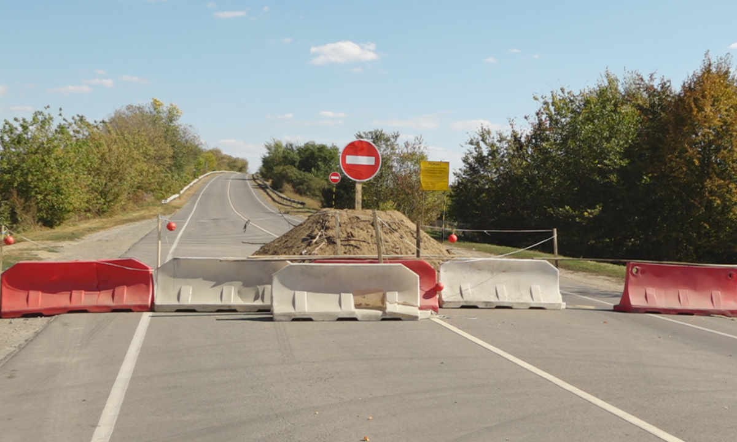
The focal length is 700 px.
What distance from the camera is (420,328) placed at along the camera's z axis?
983 cm

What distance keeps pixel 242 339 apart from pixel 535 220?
106 feet

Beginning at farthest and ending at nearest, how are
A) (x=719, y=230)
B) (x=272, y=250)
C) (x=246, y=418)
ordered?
(x=719, y=230) → (x=272, y=250) → (x=246, y=418)

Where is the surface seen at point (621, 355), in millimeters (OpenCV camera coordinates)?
(3016, 1605, 8383)

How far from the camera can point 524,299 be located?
39.2 ft

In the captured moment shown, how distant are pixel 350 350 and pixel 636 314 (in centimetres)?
590

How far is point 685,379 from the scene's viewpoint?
285 inches

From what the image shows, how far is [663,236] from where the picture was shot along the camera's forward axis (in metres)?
30.3

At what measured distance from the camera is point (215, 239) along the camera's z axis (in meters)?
28.2

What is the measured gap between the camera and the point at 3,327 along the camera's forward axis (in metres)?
9.63

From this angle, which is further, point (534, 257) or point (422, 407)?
point (534, 257)

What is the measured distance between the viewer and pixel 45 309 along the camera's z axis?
10406mm

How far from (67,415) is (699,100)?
2820 cm

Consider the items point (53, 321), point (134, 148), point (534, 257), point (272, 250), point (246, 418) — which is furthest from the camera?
point (134, 148)

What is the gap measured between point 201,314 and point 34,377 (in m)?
3.83

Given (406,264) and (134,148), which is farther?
(134,148)

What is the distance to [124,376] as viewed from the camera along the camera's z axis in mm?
7016

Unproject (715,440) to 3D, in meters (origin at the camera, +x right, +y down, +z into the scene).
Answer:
(2.60, 1.64, 5.27)

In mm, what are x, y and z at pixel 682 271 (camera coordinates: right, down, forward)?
(5433, 878, 12203)

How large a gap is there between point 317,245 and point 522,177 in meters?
29.3

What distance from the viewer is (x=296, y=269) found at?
10.4 m

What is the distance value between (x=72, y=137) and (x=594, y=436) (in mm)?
42051

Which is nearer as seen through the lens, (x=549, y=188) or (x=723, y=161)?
(x=723, y=161)
